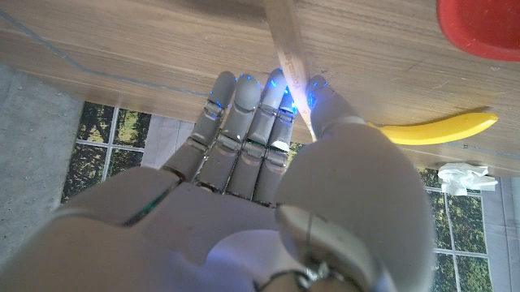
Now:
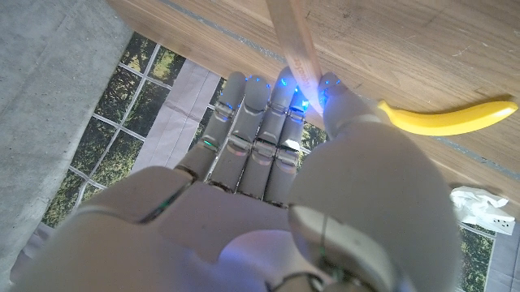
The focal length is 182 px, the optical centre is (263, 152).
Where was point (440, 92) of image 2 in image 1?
[423, 111]
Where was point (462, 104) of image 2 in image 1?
[444, 116]
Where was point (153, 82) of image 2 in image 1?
[121, 149]
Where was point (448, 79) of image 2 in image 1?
[429, 103]
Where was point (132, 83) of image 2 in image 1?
[97, 157]
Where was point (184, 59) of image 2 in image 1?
[149, 115]
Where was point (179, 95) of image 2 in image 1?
[154, 155]
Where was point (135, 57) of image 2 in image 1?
[94, 129]
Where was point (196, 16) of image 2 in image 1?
[157, 84]
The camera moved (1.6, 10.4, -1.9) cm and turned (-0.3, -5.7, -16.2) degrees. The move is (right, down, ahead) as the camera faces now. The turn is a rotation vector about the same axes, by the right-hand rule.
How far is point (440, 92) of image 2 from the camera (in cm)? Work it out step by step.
Match in image 1: (423, 111)
Lens distortion: small, but non-square pixels can throw off triangulation
Depth ≈ 29.1 cm
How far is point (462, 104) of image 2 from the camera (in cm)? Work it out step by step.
Match in image 1: (444, 116)
Lens distortion: small
Without the rotation = (444, 116) rotated by (0.3, 5.7, 16.2) degrees = (488, 172)
Disparity in y = 172 - 104 = 68 px
Pixels from centre = 172 - 152 = 20 px
Depth = (focal length × move down - pixels from centre × move ahead) / disparity = (182 × 10.4 - 20 × (-1.9)) / 68 = (1892.8 - (-38)) / 68 = 1930.8 / 68 = 28.4 cm
